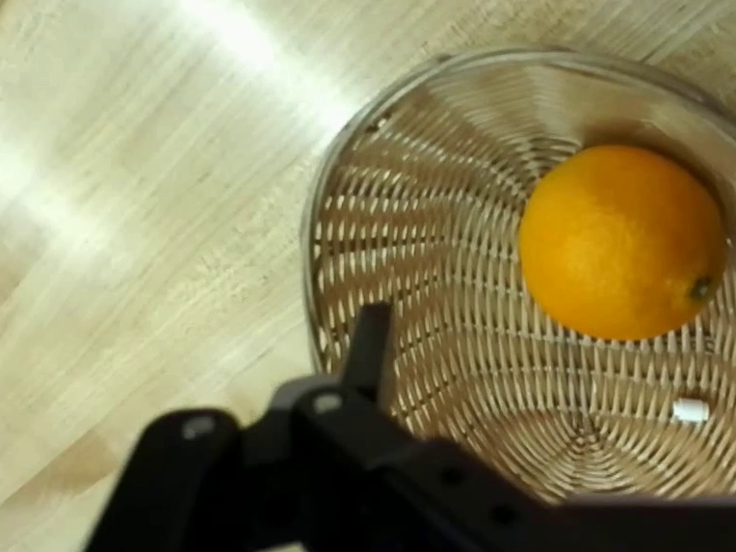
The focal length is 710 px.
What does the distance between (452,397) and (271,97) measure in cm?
13.3

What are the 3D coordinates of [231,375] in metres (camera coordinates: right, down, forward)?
(-0.064, 0.048, 0.353)

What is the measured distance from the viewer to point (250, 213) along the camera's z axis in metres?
0.30

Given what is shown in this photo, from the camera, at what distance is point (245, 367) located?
13.62 inches

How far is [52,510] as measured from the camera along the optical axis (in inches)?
18.93

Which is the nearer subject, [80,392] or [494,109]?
[494,109]

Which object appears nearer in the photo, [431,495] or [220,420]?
[431,495]

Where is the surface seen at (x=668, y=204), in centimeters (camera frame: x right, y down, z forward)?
(8.0, -1.9, 17.9)

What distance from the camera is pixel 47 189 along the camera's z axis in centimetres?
34.5

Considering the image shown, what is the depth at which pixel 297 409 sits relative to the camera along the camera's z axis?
11.4 centimetres

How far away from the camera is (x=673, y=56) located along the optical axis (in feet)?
0.67

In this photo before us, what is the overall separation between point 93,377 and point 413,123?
0.871 ft

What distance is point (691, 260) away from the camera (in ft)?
0.59

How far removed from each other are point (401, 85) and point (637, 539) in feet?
0.44

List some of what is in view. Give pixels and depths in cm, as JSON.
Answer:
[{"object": "basket", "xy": [467, 361], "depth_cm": 27.0}]

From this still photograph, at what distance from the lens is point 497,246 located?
0.820 ft

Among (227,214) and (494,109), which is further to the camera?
(227,214)

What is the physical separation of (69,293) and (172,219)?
0.09 m
